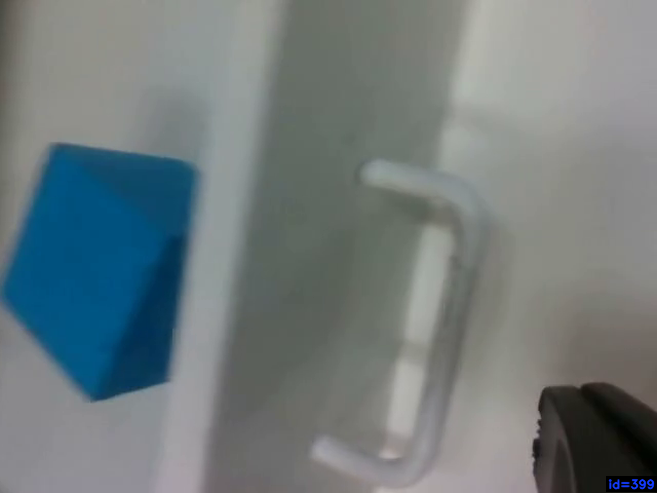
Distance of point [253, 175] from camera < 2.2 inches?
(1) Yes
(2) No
(2)
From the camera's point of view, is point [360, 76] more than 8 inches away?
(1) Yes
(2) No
(2)
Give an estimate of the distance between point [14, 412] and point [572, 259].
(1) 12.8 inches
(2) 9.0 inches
(2)
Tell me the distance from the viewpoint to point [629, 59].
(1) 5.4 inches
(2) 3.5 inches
(1)
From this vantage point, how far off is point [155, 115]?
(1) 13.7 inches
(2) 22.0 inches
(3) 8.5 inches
(3)
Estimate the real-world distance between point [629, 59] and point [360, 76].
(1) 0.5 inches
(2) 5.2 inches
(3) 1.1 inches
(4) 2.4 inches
(4)
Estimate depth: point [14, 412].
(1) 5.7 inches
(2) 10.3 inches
(2)
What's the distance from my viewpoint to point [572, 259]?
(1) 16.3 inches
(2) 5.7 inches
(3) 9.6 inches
(2)
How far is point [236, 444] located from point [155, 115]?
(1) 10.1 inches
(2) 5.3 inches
(2)
